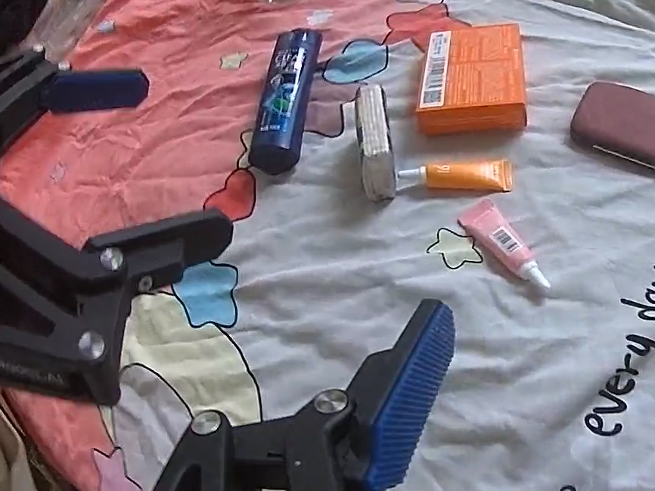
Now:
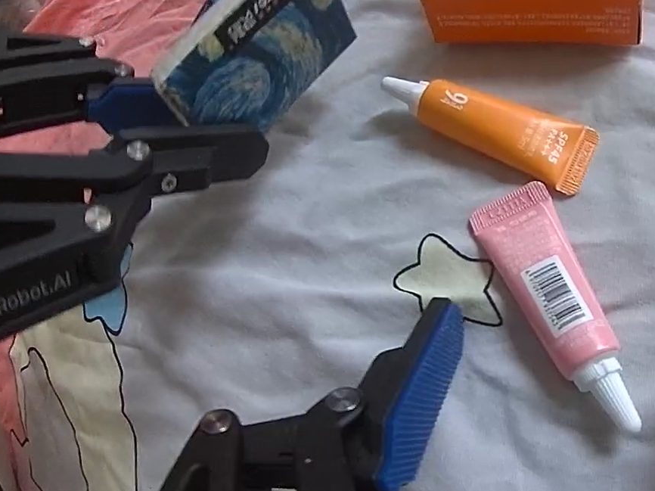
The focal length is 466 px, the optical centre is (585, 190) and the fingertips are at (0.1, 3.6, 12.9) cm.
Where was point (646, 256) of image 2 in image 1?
[541, 221]
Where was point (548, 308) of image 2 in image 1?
[504, 246]
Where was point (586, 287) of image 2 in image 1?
[518, 237]
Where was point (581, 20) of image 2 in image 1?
[496, 117]
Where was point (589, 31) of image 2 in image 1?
[501, 122]
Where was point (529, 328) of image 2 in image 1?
[495, 259]
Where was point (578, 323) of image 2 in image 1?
[518, 249]
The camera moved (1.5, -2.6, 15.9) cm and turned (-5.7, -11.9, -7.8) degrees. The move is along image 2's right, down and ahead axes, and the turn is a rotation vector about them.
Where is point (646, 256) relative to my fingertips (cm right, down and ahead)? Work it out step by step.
Same point in image 1: (541, 221)
Lens distortion: small
With the camera's turn undone = (541, 221) rotated by (5.7, 11.9, 7.8) degrees = (637, 175)
Parallax in y = 175 - 256 = -81 px
Pixels from centre = 175 - 190 = -15 px
Depth = (focal length × move down - pixels from centre × move ahead) / parallax = (466 × (-2.6) - (-15) × 15.9) / (-81) = (-1211.6 - (-238.5)) / (-81) = -973.1 / (-81) = 12.0 cm
Right of the camera = (x - centre x) × depth / focal length = (646 - 585) × 12.0 / 466 = 1.6 cm
Down from the camera = (y - centre y) × depth / focal length = (256 - 190) × 12.0 / 466 = 1.7 cm
Offset = (right, down, depth) - fingertips = (1.6, 1.7, 12.0) - (0.1, 3.6, 12.9) = (1.5, -1.9, -0.9) cm
Between the fingers? no
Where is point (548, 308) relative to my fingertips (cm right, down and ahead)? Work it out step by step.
Same point in image 1: (504, 246)
Lens distortion: small
With the camera's turn undone = (504, 246) rotated by (5.7, 11.9, 7.8) degrees = (598, 194)
Parallax in y = 194 - 308 = -114 px
Pixels from centre = 194 - 190 = 4 px
Depth = (focal length × move down - pixels from centre × move ahead) / parallax = (466 × (-2.6) - 4 × 15.9) / (-114) = (-1211.6 - 63.6) / (-114) = -1275.2 / (-114) = 11.2 cm
Right of the camera = (x - centre x) × depth / focal length = (548 - 585) × 11.2 / 466 = -0.9 cm
Down from the camera = (y - centre y) × depth / focal length = (308 - 190) × 11.2 / 466 = 2.8 cm
Offset = (right, down, depth) - fingertips = (-0.9, 2.8, 11.2) - (0.1, 3.6, 12.9) = (-1.0, -0.8, -1.7) cm
Between the fingers? maybe
